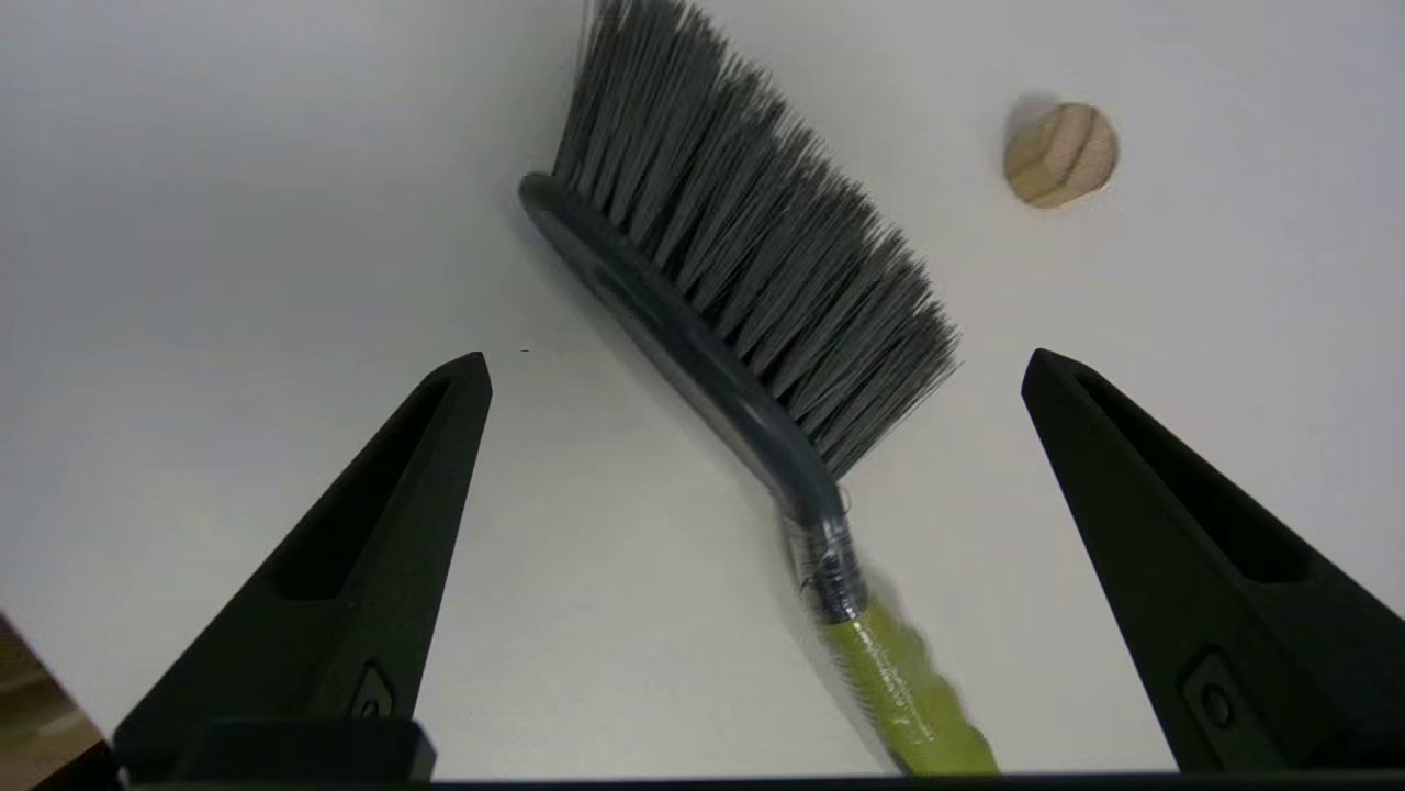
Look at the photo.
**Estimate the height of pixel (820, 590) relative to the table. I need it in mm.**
24mm

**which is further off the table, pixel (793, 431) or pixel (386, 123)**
pixel (793, 431)

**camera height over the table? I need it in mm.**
230mm

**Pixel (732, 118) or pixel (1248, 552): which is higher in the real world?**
pixel (1248, 552)

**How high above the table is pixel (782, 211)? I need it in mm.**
45mm

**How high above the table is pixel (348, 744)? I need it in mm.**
167mm

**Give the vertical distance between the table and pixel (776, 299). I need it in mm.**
43mm

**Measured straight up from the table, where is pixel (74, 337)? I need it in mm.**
0mm

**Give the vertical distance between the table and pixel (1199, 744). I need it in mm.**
163mm

